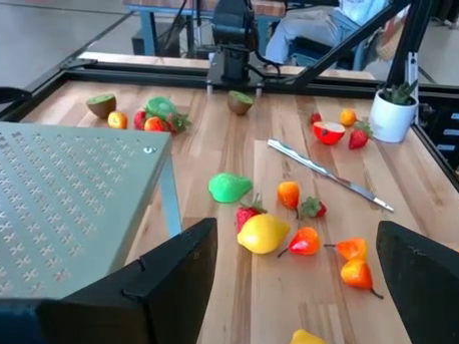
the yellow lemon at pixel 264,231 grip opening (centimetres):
4.5
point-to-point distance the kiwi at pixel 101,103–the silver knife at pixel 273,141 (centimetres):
30.8
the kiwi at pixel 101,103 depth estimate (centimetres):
56.4
